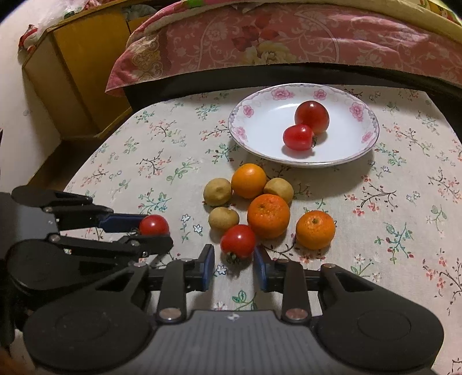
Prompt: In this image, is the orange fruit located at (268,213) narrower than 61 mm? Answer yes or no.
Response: yes

